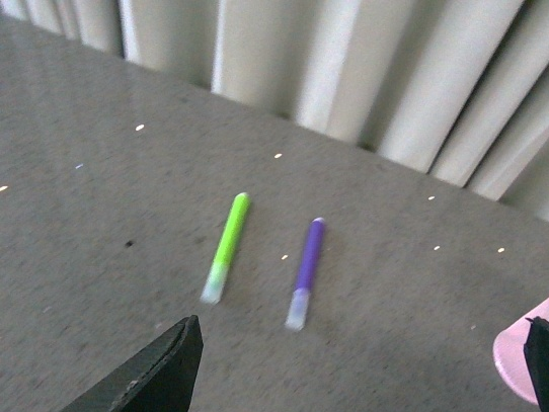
Ignoring sideways offset, the green marker is ahead of the fingertips along the gripper's axis by 26.0 centimetres.
Ignoring sideways offset, the purple pen is ahead of the fingertips along the gripper's axis by 25.6 centimetres.
Relative to the jaws, the side-to-side position of the purple pen is 2.5 centimetres to the left.
To center on the green marker, the arm must translate left.
